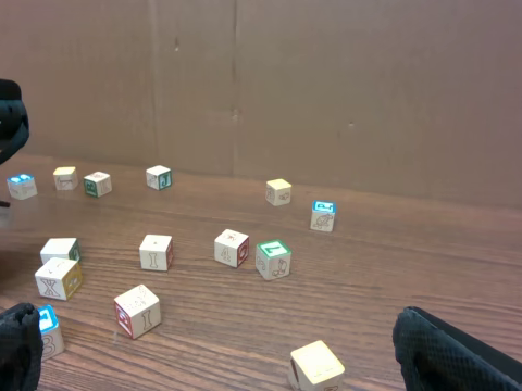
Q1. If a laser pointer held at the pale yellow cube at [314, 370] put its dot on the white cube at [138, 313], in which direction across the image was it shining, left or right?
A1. Left.

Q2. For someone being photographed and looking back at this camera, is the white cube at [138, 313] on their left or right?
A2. Right.

